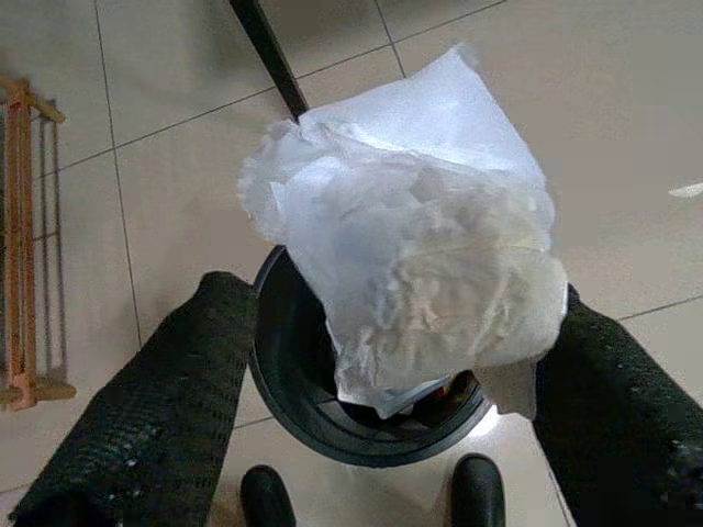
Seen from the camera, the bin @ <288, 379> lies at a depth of 19.3 in.
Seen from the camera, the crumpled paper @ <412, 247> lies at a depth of 2.7 in.
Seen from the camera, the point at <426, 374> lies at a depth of 2.9 in.
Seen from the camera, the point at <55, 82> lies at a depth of 34.4 in.
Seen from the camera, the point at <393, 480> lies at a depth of 23.4 in.
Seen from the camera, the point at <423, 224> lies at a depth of 2.8 in.
